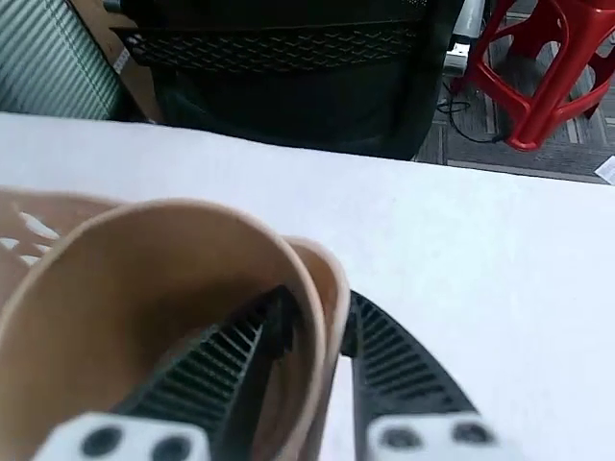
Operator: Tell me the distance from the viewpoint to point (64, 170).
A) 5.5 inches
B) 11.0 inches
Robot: B) 11.0 inches
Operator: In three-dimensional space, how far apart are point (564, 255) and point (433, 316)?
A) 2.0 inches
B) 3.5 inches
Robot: B) 3.5 inches
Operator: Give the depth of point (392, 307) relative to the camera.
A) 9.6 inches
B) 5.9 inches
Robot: A) 9.6 inches
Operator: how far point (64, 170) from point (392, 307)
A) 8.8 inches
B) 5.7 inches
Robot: A) 8.8 inches
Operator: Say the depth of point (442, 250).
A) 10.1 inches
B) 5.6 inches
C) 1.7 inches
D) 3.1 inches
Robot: A) 10.1 inches
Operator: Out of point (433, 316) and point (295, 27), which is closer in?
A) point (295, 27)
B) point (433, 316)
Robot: B) point (433, 316)
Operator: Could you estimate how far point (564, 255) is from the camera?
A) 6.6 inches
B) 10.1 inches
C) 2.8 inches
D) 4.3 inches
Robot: B) 10.1 inches
